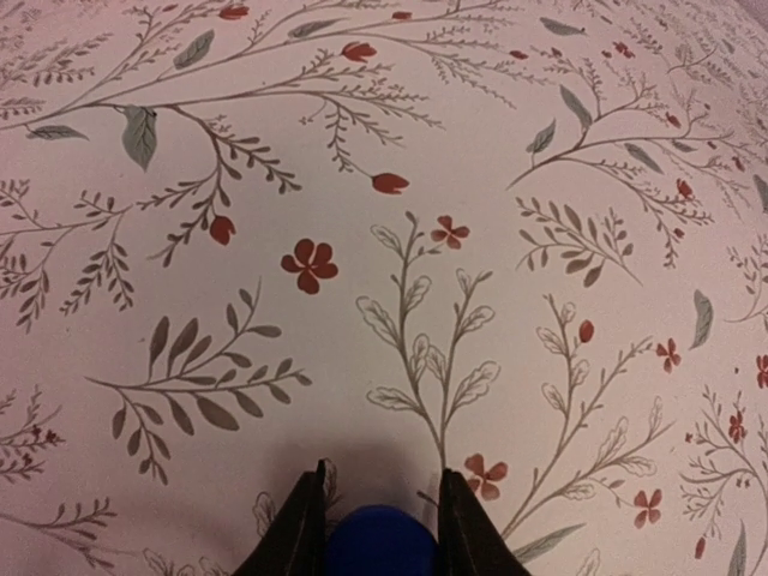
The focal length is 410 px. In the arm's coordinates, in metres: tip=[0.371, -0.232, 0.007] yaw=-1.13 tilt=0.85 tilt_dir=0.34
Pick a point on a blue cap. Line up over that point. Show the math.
Blue cap: at (377, 540)
Spot straight below the gripper: (378, 487)
Gap right in the image ≈ -0.002 m
Gap up in the image ≈ -0.013 m
Image right, in the arm's axes = (cos(yaw), sin(yaw)) = (cos(-1.13), sin(-1.13)) = (0.427, -0.904)
Image up, in the arm's axes = (-sin(yaw), cos(yaw)) = (0.904, 0.427)
Move = gap right × image right + gap up × image up = -0.002 × (0.427, -0.904) + (-0.013) × (0.904, 0.427) = (-0.013, -0.004) m
Goal = tip + move = (0.371, -0.232) + (-0.013, -0.004) = (0.358, -0.236) m
Distance to move = √((-0.013)² + (-0.004)²) = 0.014 m
Lined up to begin with (within 0.02 m)? 0.014 < 0.02, so yes
